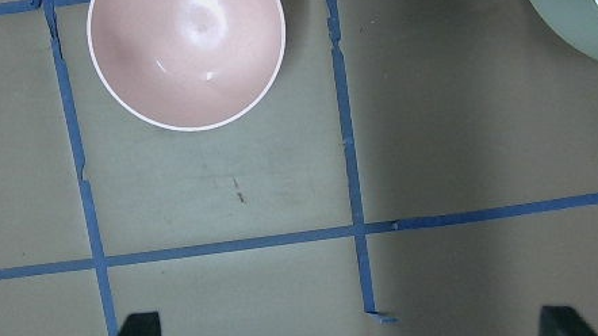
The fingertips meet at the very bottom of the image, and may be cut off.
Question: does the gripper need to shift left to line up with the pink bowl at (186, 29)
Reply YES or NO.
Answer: YES

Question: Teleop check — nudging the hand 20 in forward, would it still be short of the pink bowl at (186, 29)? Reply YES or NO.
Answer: NO

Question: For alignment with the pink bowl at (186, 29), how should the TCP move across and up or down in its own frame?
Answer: 4.2 in left / 3.1 in up

